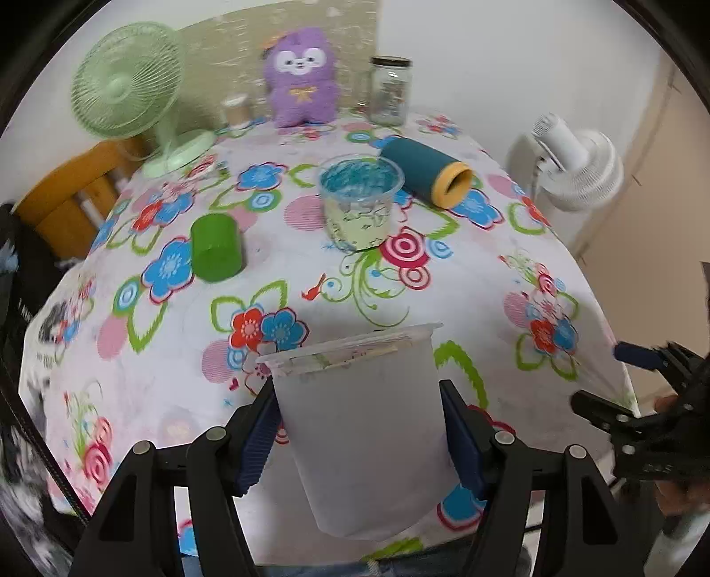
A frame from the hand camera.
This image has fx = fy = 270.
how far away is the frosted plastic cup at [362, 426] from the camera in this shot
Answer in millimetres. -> 79 millimetres
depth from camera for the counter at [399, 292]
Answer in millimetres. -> 238 millimetres
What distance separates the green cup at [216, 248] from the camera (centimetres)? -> 20.9 centimetres
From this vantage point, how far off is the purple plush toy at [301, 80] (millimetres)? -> 354 millimetres
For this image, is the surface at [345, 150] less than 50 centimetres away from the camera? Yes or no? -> yes
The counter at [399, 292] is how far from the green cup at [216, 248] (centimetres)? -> 16.5 centimetres
